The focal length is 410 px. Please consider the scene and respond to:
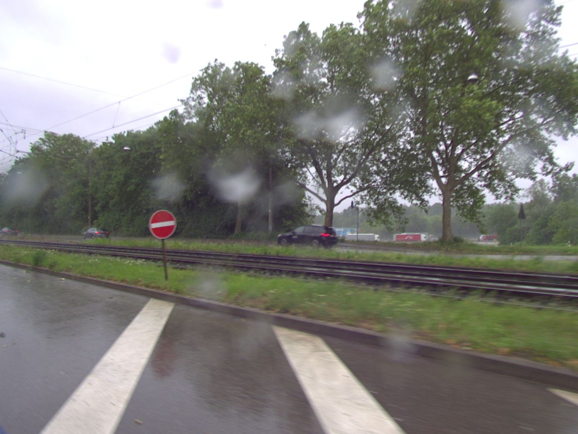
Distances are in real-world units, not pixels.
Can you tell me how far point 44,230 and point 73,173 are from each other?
16.2 metres

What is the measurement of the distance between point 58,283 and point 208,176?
36.0 metres

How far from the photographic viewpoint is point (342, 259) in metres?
15.2

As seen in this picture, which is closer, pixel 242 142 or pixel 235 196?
pixel 242 142

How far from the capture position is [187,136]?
129ft

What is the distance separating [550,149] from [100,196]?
61.8m

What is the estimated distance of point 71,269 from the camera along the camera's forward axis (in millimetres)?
11637

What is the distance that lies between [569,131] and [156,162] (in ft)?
151

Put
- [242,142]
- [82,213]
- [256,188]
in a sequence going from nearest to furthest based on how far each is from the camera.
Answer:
[242,142], [256,188], [82,213]

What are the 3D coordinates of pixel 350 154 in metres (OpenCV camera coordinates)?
(5.41, -5.32, 35.51)

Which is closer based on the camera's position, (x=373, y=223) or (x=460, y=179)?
(x=460, y=179)

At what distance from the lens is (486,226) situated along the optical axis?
32.5 meters

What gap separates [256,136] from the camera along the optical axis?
30.1 meters

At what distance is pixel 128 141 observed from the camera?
5536 centimetres

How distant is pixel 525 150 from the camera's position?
3071cm

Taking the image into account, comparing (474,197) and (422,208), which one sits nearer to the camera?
(474,197)

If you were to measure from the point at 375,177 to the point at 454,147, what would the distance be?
8.34 meters

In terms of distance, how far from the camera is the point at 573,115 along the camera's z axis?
23.6 m

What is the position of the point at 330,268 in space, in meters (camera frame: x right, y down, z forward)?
(1.28, 1.54, 12.59)

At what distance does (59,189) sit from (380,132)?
58.3 m

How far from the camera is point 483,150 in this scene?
2974 centimetres

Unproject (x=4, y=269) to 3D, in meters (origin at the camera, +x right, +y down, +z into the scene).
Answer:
(-9.69, 1.73, 14.46)

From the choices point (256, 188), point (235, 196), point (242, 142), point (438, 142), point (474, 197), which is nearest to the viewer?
point (438, 142)
